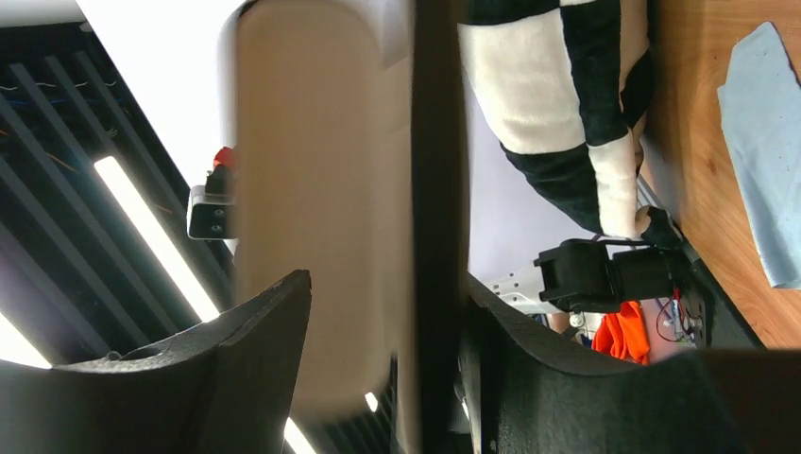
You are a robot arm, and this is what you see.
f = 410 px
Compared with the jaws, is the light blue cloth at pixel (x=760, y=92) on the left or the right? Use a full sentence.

To line up with the light blue cloth at pixel (x=760, y=92), the gripper must shift right.

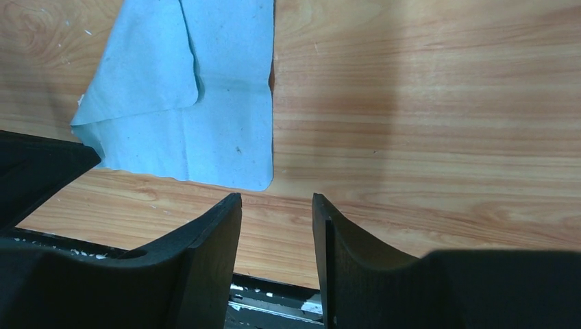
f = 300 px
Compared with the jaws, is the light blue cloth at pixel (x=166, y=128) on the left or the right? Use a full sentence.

To line up with the light blue cloth at pixel (x=166, y=128), the gripper must shift left.

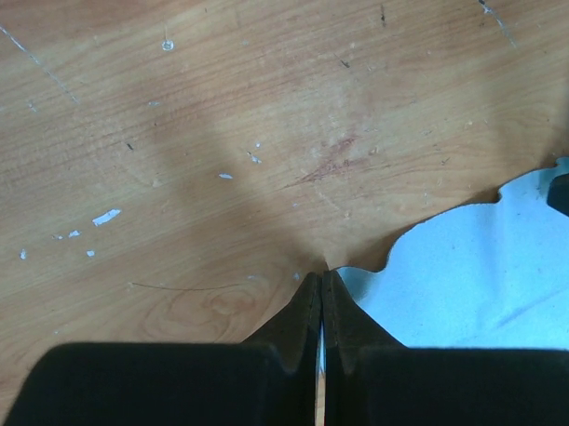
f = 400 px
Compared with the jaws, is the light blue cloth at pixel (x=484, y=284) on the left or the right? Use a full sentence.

To line up with the light blue cloth at pixel (x=484, y=284), the gripper must shift right.

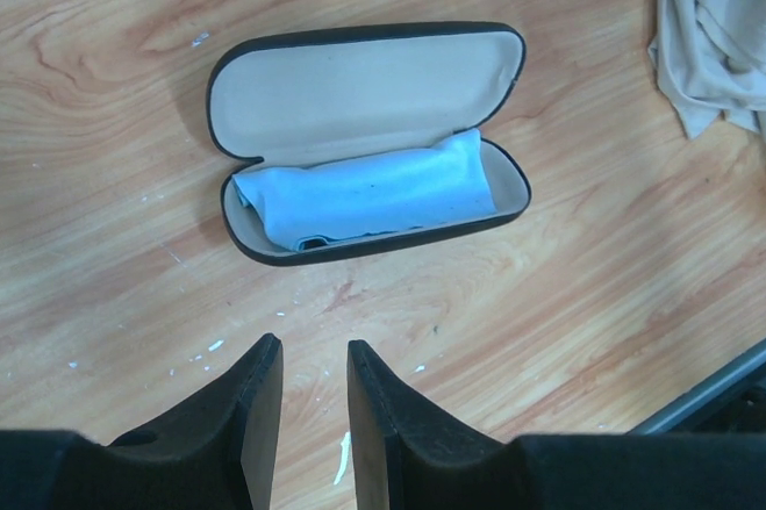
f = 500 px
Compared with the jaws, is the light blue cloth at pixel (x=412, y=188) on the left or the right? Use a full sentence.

To line up with the light blue cloth at pixel (x=412, y=188), the gripper must shift right.

